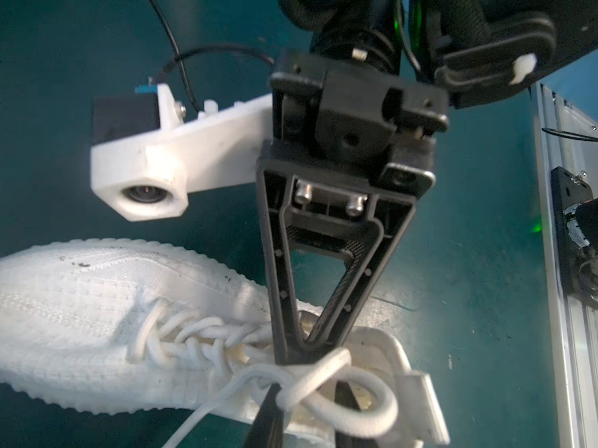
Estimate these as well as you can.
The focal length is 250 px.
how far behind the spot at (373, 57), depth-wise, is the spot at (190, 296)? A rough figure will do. 2 centimetres
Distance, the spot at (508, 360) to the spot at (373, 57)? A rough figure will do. 28 centimetres
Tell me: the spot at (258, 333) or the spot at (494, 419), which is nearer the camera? The spot at (258, 333)
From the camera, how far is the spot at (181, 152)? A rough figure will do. 12 centimetres
